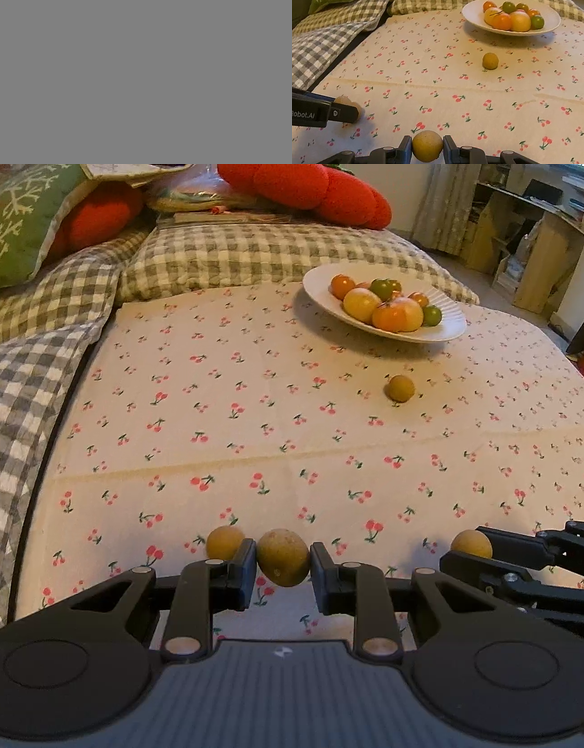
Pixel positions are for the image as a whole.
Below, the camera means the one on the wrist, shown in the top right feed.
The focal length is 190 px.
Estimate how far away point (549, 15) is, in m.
0.313
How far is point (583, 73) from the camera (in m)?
0.235
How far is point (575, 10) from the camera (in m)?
0.349
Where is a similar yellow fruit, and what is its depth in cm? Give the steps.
Location: (427, 145)
Endpoints: (426, 130), (429, 162)
Span in pixels = √((429 - 426)² + (162 - 130)²) = 32 px
Real span ≈ 2.4 cm
Depth = focal length · real span / span in pixels = 190 · 2.4 / 32 = 14.2 cm
